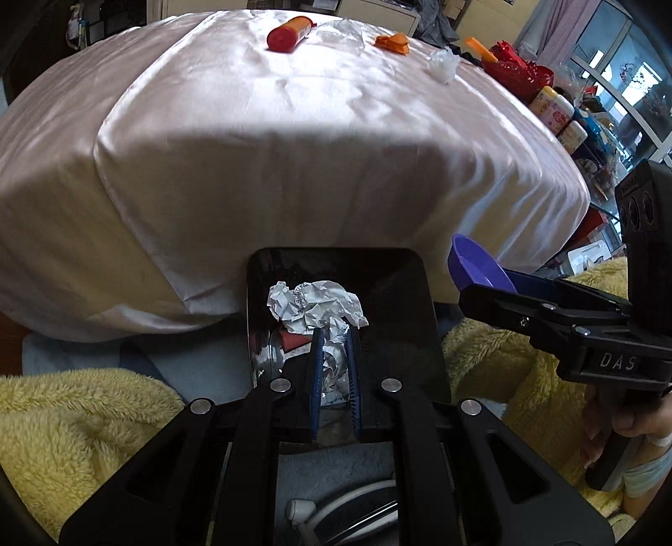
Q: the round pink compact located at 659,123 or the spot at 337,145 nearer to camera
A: Not visible.
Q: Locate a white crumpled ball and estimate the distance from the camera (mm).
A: 441,64, 213 millimeters
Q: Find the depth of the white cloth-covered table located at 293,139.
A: 122 millimeters.
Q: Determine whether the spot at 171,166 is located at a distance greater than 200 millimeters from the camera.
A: No.
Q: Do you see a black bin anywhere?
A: Yes.
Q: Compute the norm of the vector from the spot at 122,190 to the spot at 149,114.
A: 46 millimeters.
